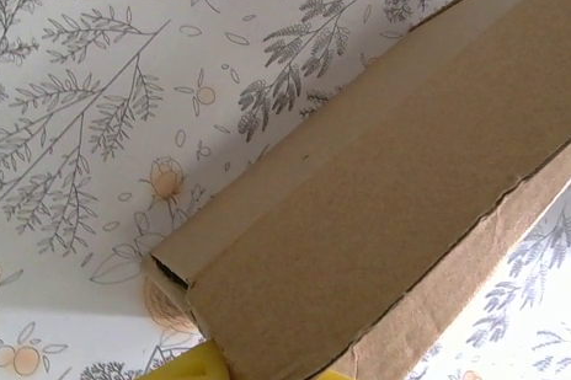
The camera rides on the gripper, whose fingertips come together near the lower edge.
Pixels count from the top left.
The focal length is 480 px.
Estimate the sideways and vertical offset of the box at x=415, y=181 from the gripper's line of sight. Give it in millimetres.
Right: 35 mm, up: 31 mm
How much more forward travel do the fingers need to be level with the box at x=415, y=181, in millimetres?
21 mm
